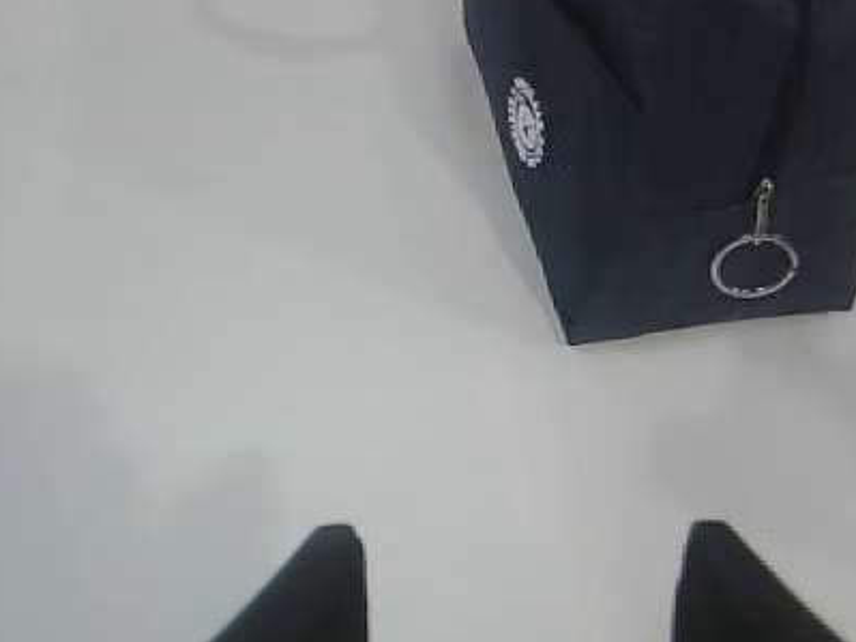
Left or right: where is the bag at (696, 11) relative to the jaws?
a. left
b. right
b. right

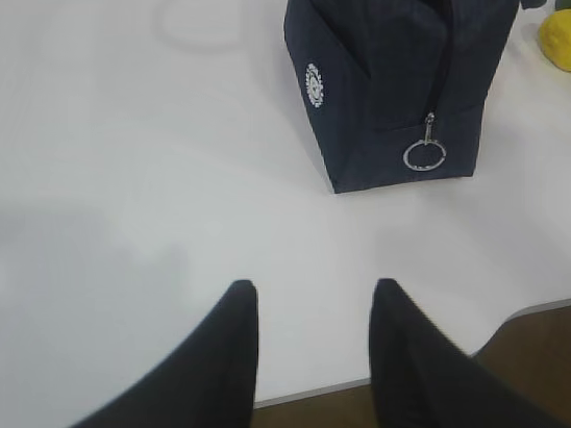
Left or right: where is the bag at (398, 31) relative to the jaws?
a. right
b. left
a. right

